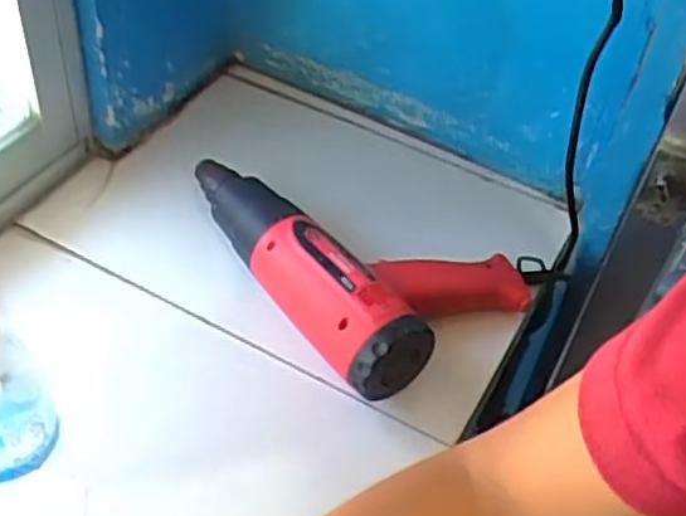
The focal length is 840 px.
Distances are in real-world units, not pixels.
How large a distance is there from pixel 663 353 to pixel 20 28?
1.911ft

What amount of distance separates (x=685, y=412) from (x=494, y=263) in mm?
434

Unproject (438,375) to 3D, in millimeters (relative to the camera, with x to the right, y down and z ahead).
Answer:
(81, 99, 706)

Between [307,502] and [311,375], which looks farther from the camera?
[311,375]

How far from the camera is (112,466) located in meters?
0.569

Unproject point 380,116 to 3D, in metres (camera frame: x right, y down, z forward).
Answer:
(0.039, -0.144, 0.858)

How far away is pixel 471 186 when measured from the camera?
0.838m

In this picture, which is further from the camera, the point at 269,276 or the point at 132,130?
the point at 132,130

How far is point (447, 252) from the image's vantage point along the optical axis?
2.974 feet

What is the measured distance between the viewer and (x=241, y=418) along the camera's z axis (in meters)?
0.616

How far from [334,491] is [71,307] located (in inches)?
10.00

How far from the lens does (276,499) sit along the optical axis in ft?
1.899

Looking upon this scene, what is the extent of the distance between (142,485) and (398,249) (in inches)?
17.27

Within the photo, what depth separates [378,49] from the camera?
2.597ft

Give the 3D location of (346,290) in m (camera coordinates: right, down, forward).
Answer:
(0.003, 0.023, 0.610)

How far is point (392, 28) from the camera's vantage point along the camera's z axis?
74.0cm

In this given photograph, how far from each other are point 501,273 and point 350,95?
28.1 cm

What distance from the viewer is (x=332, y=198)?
0.907 m

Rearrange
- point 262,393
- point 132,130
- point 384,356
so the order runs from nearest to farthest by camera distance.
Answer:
point 384,356 → point 262,393 → point 132,130

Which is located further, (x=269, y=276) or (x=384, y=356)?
(x=269, y=276)

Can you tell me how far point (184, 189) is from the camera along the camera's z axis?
0.799 meters

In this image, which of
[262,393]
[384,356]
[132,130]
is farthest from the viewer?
[132,130]

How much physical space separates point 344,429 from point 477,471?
0.322 m
